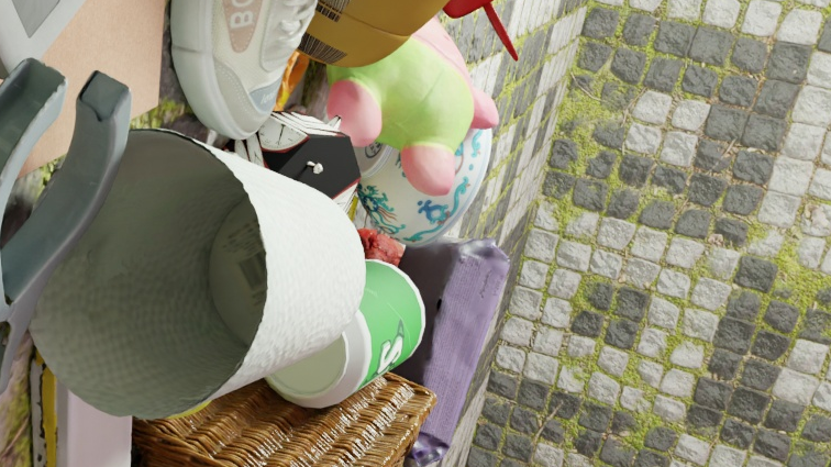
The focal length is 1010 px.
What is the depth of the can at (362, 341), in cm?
73.5
